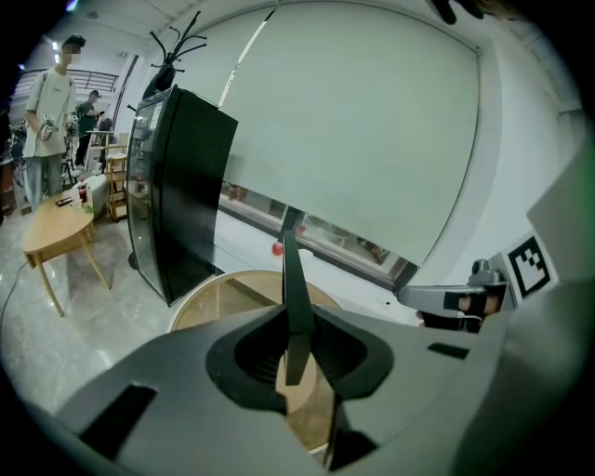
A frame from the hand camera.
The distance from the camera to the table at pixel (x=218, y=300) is 505 millimeters.
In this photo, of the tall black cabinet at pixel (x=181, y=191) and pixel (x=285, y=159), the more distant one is pixel (x=285, y=159).
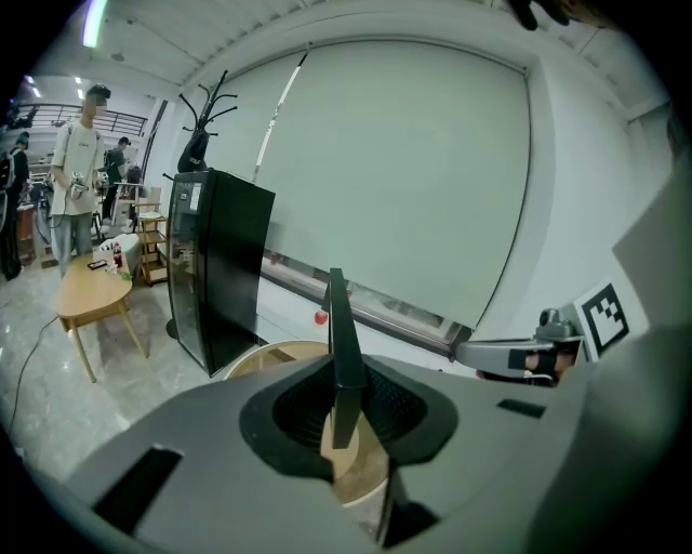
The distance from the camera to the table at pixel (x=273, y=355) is 620 millimeters.
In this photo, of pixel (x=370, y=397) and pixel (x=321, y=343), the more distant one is pixel (x=321, y=343).
